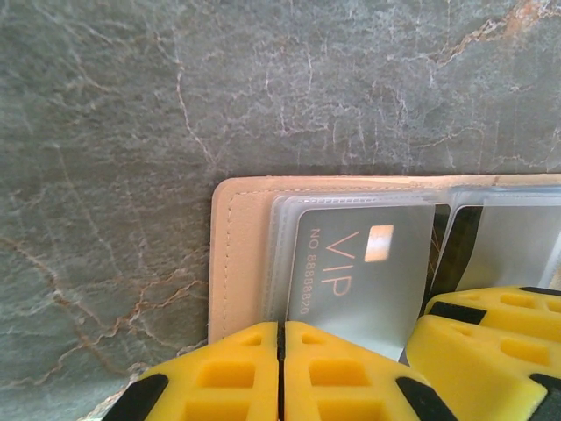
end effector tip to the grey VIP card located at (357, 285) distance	28 millimetres.
